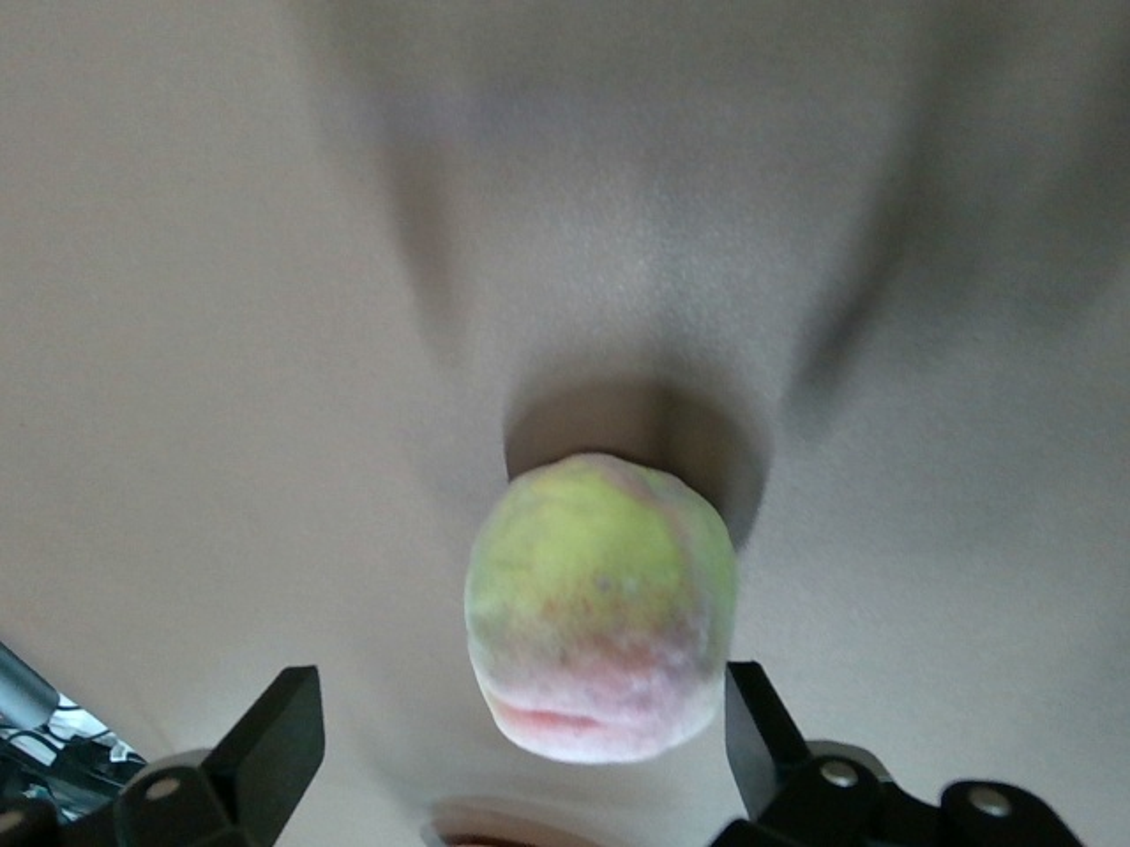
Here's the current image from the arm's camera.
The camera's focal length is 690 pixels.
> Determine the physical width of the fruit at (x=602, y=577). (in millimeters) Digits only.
65
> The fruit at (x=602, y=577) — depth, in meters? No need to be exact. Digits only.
0.15
